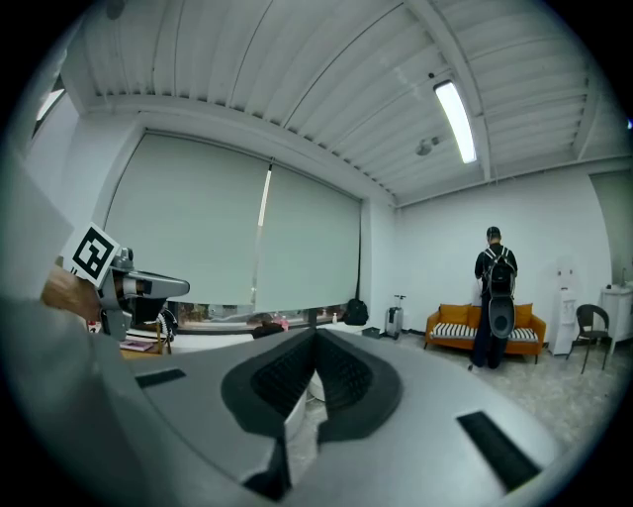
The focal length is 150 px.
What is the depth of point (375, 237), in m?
2.51
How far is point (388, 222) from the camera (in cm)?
286.2
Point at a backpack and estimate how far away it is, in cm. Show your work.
Pixel: (357, 316)
Endpoints: (355, 298), (355, 325)
Apparent span = 325 - 298 = 27 px
True span ≈ 41.8 cm
Distance from the camera = focal length · true span / apparent span = 150 · 41.8 / 27 = 232.2 cm
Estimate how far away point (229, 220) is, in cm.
142.5
